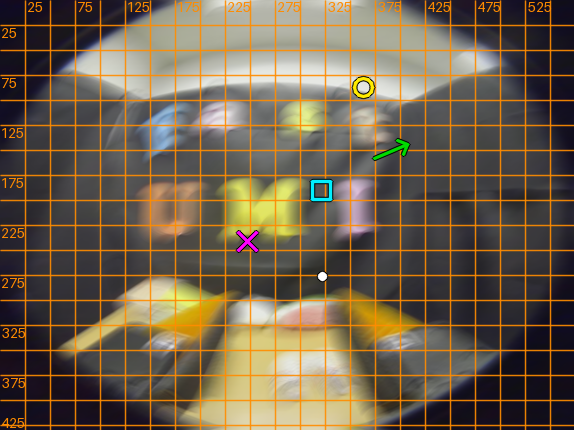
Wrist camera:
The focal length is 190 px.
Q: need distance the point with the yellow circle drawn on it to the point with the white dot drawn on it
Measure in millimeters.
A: 1379
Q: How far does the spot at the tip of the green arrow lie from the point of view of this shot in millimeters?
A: 907
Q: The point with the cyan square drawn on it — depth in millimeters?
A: 919
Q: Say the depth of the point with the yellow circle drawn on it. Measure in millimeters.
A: 932
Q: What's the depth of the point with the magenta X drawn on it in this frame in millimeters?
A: 882
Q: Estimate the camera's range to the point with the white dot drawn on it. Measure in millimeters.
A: 898
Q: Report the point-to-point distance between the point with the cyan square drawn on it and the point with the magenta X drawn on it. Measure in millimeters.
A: 450
